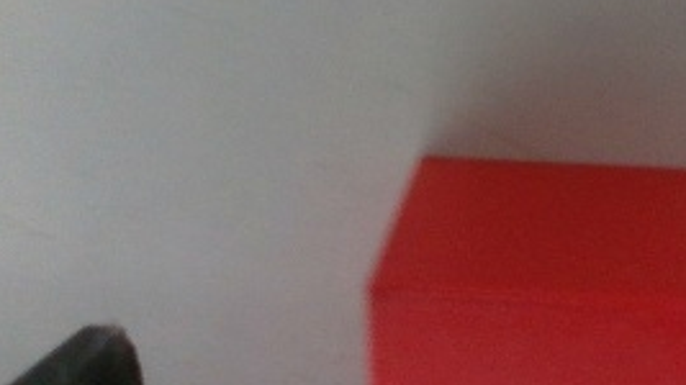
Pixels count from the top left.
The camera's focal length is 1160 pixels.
Next, the distance between the surface at column 201, row 78 and the surface at column 553, row 139. Answer in centimeters. Return JSON. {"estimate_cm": 5.3}
Next, the distance between the surface at column 343, row 273 and the surface at column 70, row 68. Answer in centimeters. Return JSON. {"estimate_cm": 5.2}
Next, the distance between the surface at column 96, row 44 and the surface at column 597, row 299. Answer in centimeters. Return JSON. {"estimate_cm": 8.6}
So how far away from us is the surface at column 70, row 68 in this picture, in centimeters? Return JSON. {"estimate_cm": 17.7}
